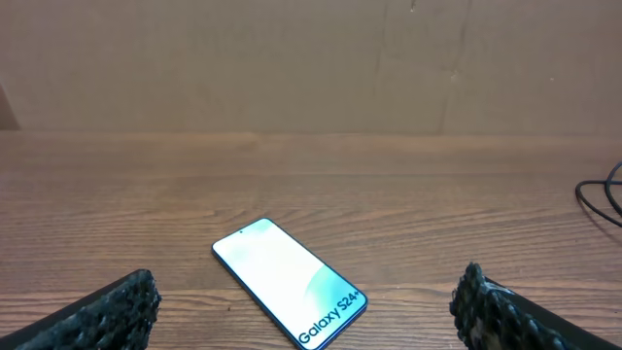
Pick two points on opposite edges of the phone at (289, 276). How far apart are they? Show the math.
Real span ≈ 7.1 cm
Endpoints: (259, 304), (313, 255)
Apparent span = √((313 - 259)² + (304 - 255)²) = 73 px
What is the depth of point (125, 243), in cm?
34.1
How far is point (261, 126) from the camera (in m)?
0.60
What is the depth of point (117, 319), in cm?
7.7
